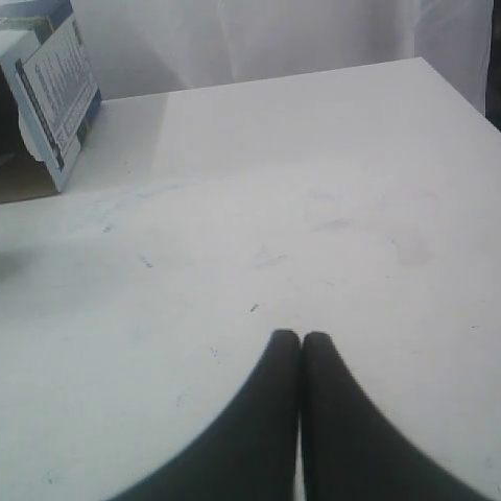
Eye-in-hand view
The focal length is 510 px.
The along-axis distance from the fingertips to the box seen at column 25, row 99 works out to 35.5 cm.
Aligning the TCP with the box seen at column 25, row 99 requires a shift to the left.
